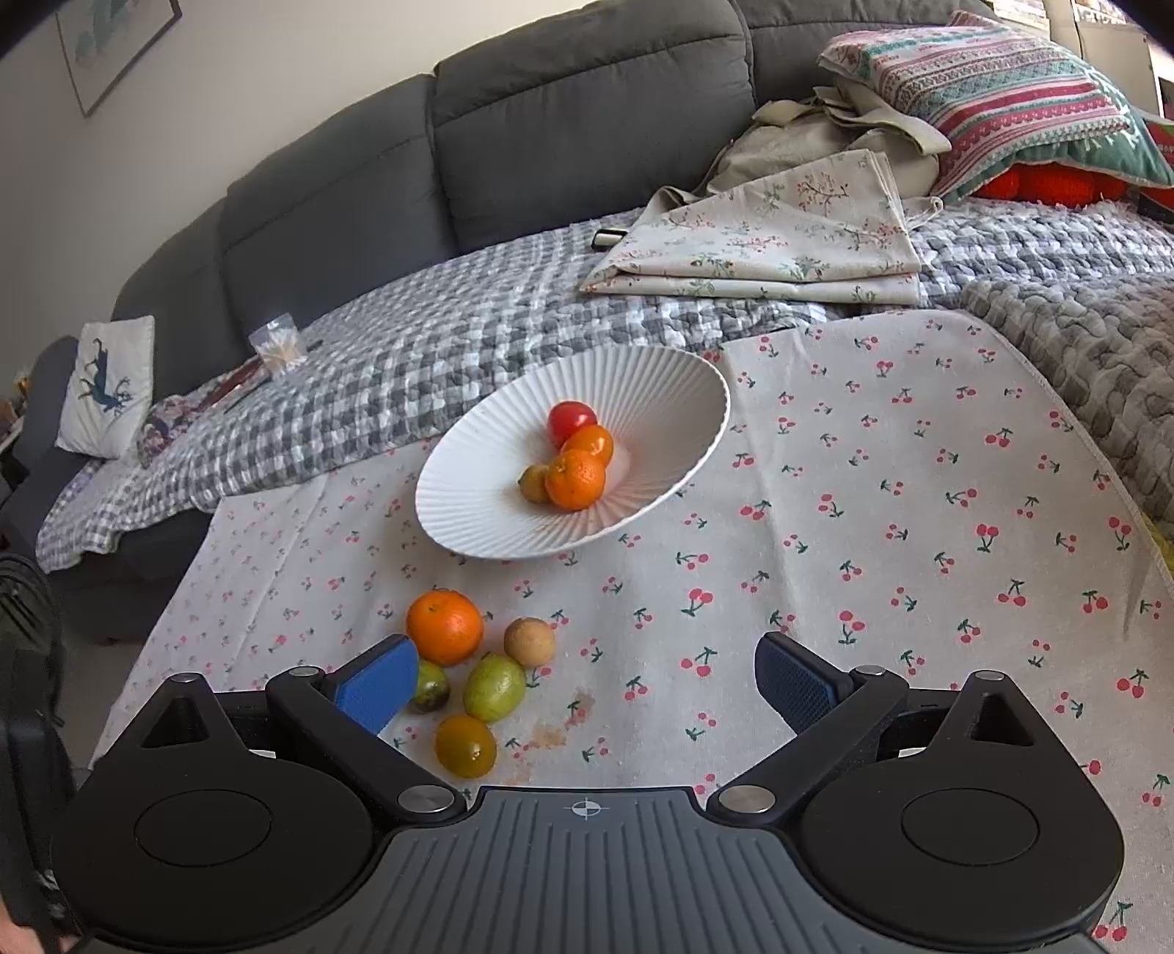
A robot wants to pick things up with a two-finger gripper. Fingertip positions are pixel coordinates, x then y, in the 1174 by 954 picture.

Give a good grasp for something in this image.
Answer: [[459, 700], [526, 720]]

